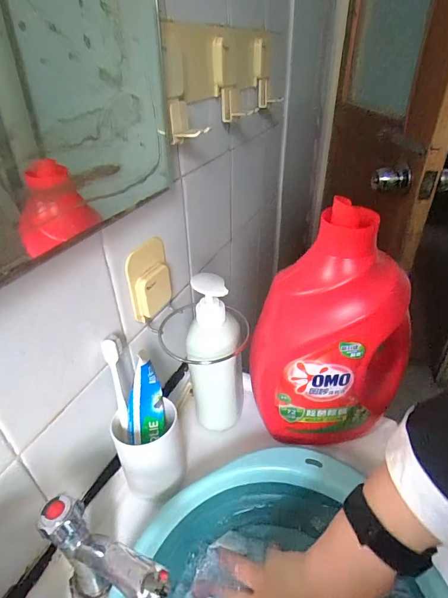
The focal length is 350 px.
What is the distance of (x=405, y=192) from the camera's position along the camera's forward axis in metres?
0.825

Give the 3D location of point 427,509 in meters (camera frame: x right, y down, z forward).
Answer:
(0.137, 0.142, 0.239)

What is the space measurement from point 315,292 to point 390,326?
8.5 cm

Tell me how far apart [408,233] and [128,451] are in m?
0.746

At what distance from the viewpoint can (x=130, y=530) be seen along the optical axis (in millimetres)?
391

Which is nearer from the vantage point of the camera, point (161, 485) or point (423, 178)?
point (161, 485)

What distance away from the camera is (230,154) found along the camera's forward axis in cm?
55.2

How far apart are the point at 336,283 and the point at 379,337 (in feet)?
0.250

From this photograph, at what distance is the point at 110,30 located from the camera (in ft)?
0.831

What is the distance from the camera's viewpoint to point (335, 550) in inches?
11.28

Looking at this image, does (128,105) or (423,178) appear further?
(423,178)

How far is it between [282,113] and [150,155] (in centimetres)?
42.0

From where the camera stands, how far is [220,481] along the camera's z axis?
1.287 ft

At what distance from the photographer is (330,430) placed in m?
0.442

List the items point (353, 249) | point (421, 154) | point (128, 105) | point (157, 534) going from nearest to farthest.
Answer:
point (128, 105) < point (353, 249) < point (157, 534) < point (421, 154)

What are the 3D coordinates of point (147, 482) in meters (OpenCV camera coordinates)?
(-0.084, 0.202, 0.388)

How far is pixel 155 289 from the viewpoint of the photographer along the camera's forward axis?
1.389 feet

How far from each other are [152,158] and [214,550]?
1.385 feet

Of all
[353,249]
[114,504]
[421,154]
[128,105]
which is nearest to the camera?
[128,105]

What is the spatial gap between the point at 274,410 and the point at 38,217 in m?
0.380

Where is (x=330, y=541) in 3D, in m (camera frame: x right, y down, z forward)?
(0.088, 0.200, 0.292)

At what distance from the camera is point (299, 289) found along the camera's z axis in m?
0.348

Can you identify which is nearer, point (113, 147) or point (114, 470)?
point (113, 147)
